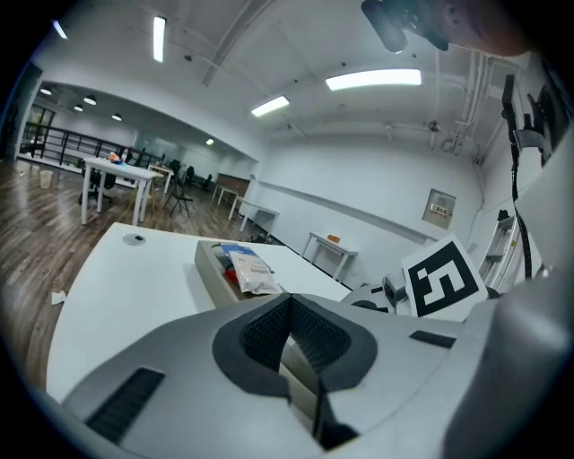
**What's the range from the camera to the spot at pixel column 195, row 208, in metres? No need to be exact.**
Roughly 3.25 m.

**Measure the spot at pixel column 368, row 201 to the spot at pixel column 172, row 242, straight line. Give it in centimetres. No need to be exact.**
Roughly 264 cm.

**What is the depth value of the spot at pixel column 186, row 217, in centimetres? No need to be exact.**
Roughly 240 cm.

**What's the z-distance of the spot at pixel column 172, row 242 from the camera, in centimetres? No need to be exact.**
Roughly 33 cm.

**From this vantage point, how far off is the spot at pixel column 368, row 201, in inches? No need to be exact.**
Roughly 88 in.

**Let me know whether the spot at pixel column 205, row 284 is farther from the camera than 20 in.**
No.

